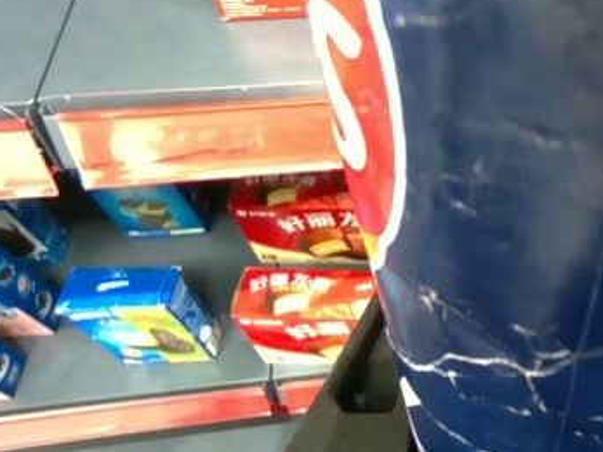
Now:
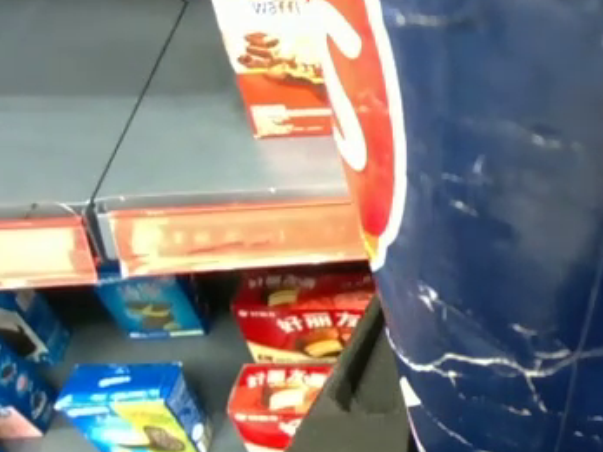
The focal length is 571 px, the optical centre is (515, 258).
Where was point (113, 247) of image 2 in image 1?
[68, 154]
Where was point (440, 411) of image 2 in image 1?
on the gripper
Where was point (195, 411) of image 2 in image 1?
[200, 313]
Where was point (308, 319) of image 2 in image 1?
[310, 218]
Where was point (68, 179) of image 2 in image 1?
[5, 72]
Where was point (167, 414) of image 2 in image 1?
[171, 318]
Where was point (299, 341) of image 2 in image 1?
[303, 241]
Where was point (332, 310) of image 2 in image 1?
[335, 209]
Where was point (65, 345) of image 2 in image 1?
[64, 242]
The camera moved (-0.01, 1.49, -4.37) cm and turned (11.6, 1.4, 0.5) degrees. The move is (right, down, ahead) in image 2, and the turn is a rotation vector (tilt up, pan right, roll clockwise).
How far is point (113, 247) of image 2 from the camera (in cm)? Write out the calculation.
Same point in image 1: (68, 154)
Lens distortion: small
Without the rotation = (68, 154) rotated by (-11.6, -1.4, -0.5) degrees = (52, 274)
Shift in x = 52 - 113 = -61 px
Pixels from centre = 52 - 515 = -463 px
Depth = (focal length * move right - pixels from centre * move ahead) / shift = (571 * (-0.01) - (-463) * (-4.37)) / (-61) = (-5.71 - 2023.31) / (-61) = -2029.02 / (-61) = 33.3 cm
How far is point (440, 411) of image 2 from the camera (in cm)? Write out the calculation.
Same point in image 1: it moves with the camera, so can't triangulate
Depth ~ 6.6 cm
